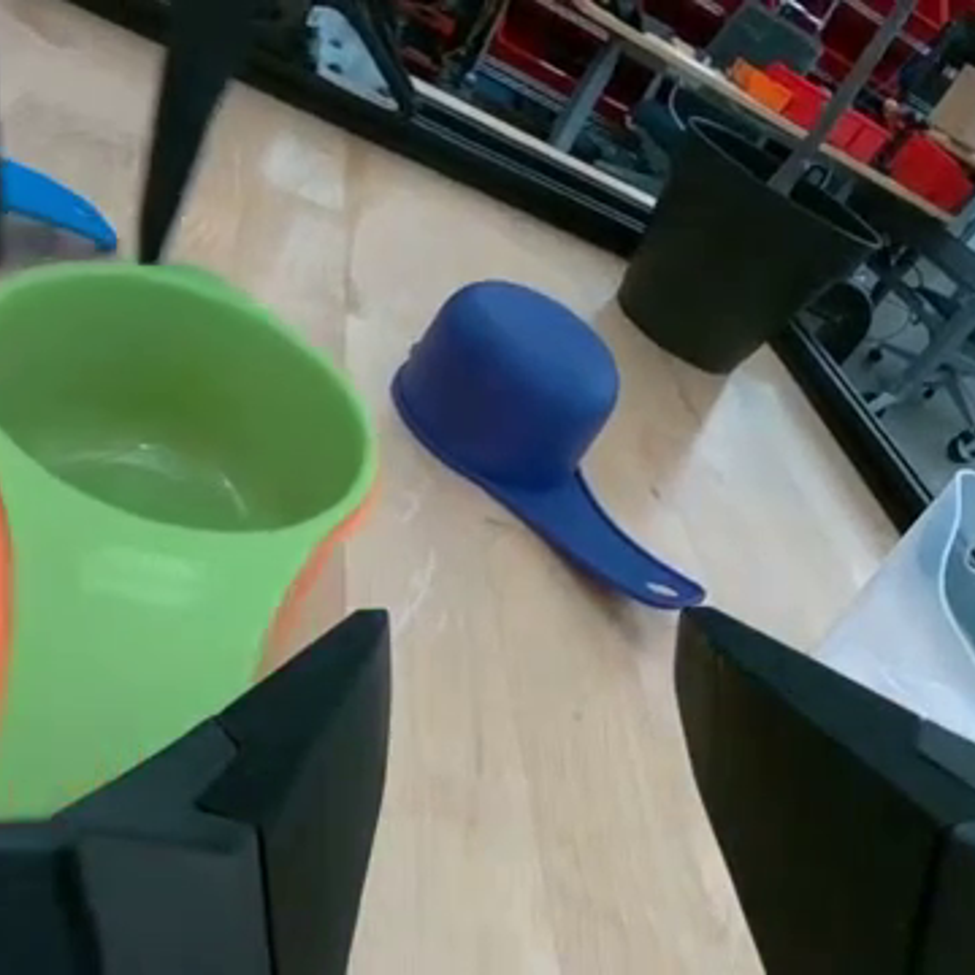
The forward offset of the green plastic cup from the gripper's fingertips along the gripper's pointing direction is 0.093 meters.
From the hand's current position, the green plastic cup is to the left.
